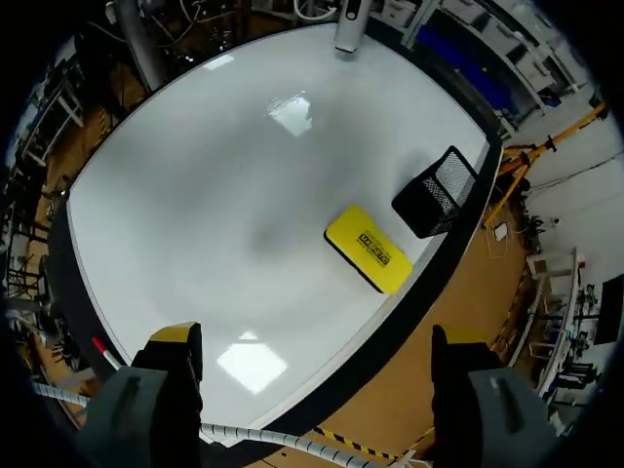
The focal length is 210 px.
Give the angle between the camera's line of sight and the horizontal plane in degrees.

77

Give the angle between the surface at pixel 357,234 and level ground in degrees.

3

